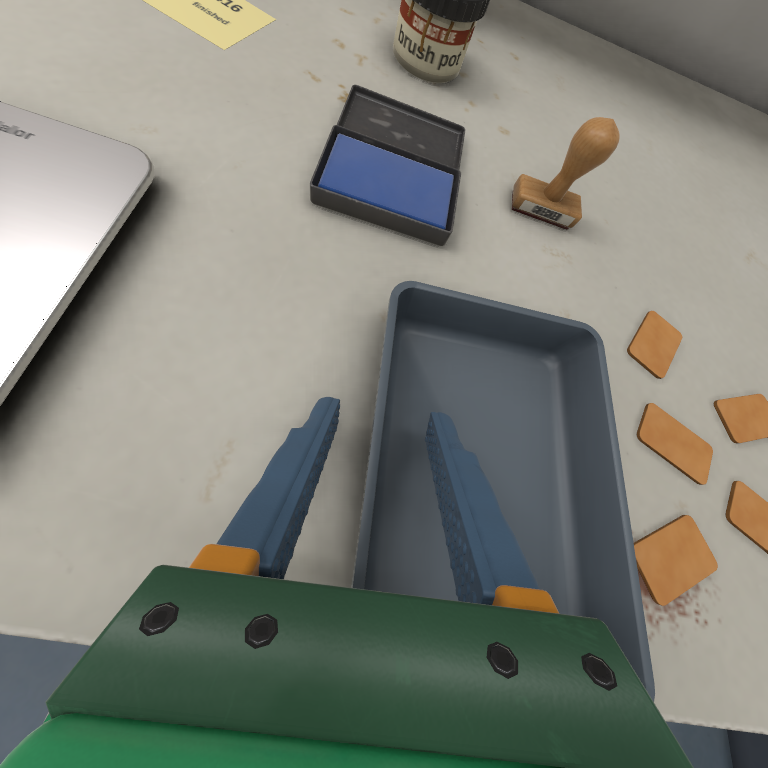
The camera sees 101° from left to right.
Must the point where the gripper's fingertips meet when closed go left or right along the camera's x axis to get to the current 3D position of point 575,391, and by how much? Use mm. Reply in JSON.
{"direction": "right", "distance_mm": 131}

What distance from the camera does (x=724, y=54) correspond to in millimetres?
456

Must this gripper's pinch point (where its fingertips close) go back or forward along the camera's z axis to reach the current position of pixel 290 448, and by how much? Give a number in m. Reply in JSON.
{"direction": "back", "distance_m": 0.055}

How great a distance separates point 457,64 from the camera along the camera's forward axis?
0.318 metres

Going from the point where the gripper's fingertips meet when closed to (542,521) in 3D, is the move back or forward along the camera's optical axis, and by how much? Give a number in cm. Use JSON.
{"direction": "forward", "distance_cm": 2.8}

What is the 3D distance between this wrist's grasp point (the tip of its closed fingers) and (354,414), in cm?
3.2

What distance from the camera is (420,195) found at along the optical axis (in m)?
0.248

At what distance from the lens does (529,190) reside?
27.5 cm

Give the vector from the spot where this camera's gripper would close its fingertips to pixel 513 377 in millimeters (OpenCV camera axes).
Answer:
(92, -23, 58)

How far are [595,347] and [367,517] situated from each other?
0.182 m

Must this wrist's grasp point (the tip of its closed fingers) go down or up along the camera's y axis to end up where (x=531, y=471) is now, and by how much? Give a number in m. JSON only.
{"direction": "down", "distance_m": 0.038}

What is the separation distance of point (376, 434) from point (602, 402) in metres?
0.145

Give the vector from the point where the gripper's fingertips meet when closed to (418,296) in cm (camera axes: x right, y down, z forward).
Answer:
(2.2, -7.3, 3.0)

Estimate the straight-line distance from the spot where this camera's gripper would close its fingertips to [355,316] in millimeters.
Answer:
83

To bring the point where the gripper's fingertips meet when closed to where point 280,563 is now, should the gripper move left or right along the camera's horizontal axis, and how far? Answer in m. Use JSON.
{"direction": "left", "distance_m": 0.025}

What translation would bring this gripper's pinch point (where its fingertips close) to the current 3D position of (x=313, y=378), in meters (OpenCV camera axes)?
(-0.043, -0.022, 0.028)

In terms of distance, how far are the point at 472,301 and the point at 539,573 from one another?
0.166m

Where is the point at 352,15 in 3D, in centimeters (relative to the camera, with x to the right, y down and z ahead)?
(-3.3, -39.0, 33.4)

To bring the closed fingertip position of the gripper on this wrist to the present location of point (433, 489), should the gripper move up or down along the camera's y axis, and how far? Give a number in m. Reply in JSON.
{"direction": "down", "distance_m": 0.044}

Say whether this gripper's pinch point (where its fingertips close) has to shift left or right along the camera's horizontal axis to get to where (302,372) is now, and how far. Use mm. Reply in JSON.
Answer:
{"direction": "left", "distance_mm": 50}
